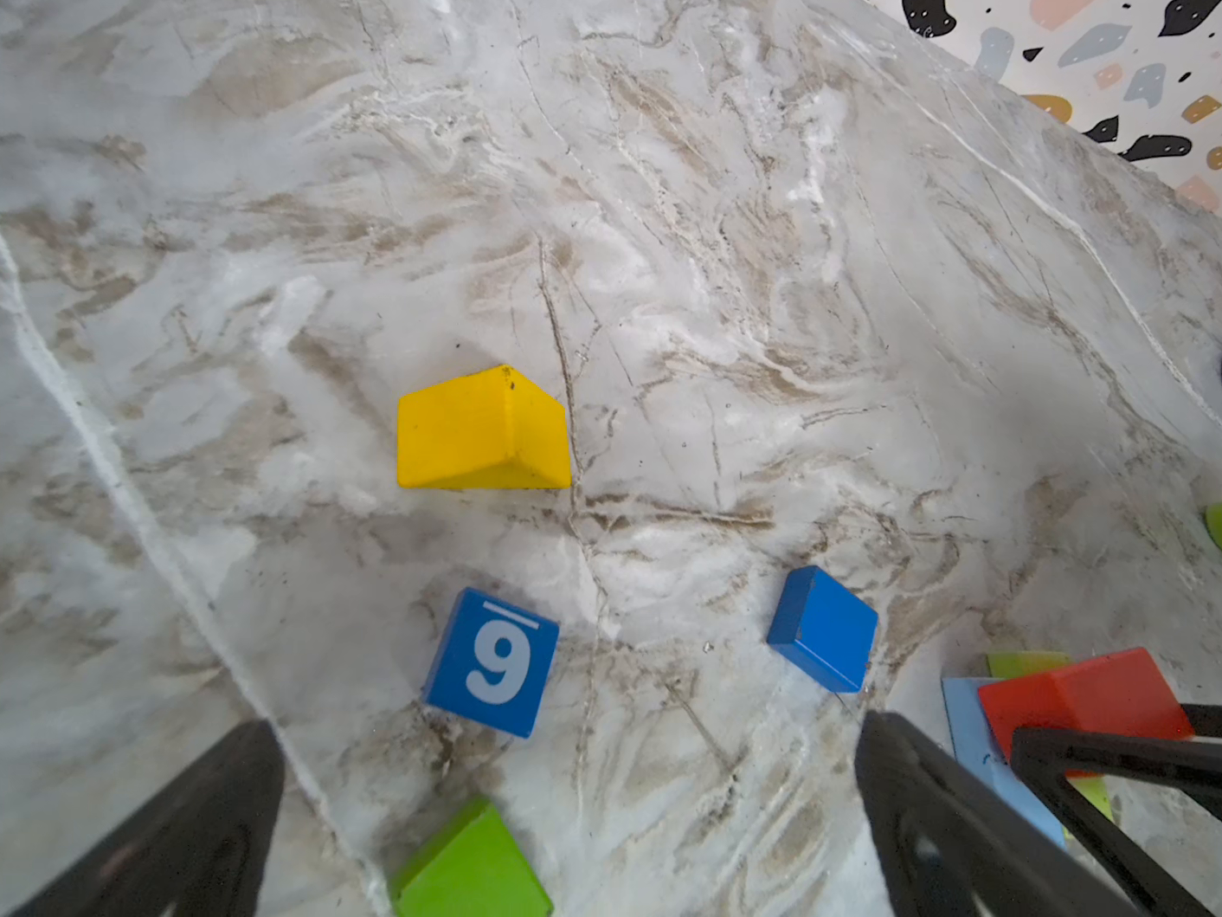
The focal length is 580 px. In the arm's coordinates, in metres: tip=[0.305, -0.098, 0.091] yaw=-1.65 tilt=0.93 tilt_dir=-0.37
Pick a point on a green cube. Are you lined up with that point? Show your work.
Green cube: pixel (466, 875)
Going straight down, the gripper lands at: (463, 737)
Error right in the picture ~ -0.001 m
Error up in the picture ~ -0.027 m
Picture right, in the arm's axes = (cos(yaw), sin(yaw)) = (cos(-1.65), sin(-1.65)) = (-0.079, -0.997)
Picture up, in the arm's axes = (-sin(yaw), cos(yaw)) = (0.997, -0.079)
Move = error right * picture right + error up * picture up = -0.001 * (-0.079, -0.997) + (-0.027) * (0.997, -0.079) = (-0.027, 0.003) m
New position = tip + move = (0.305, -0.098) + (-0.027, 0.003) = (0.278, -0.095) m
Length of the move = sqrt((-0.027)**2 + 0.003**2) = 0.027 m
Lined up (within 0.02 m)? 0.027 >= 0.02, so no
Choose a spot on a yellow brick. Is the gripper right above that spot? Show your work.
Yellow brick: pixel (483, 428)
Going straight down, the gripper lands at: (463, 737)
Error right in the picture ~ -0.005 m (as if seen from straight overhead; perspective puts the point's pixel right of the landing spot)
Error up in the picture ~ 0.078 m
Picture right, in the arm's axes = (cos(yaw), sin(yaw)) = (cos(-1.65), sin(-1.65)) = (-0.079, -0.997)
Picture up, in the arm's axes = (-sin(yaw), cos(yaw)) = (0.997, -0.079)
Move = error right * picture right + error up * picture up = -0.005 * (-0.079, -0.997) + 0.078 * (0.997, -0.079) = (0.078, -0.001) m
New position = tip + move = (0.305, -0.098) + (0.078, -0.001) = (0.383, -0.099) m
Length of the move = sqrt(0.078**2 + (-0.001)**2) = 0.078 m
Lined up (within 0.02 m)? 0.078 >= 0.02, so no
